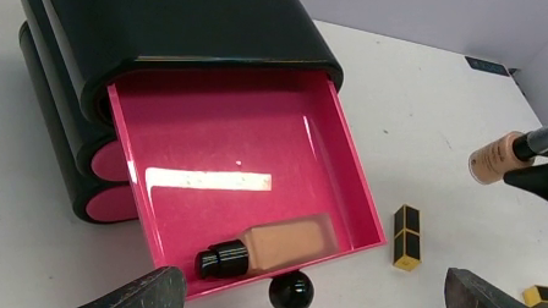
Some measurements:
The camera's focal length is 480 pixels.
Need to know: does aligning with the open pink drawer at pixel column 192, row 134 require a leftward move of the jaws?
Yes.

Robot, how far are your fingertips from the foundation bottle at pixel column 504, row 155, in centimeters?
34.3 centimeters.

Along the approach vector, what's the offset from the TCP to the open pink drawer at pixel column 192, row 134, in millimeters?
178 millimeters.

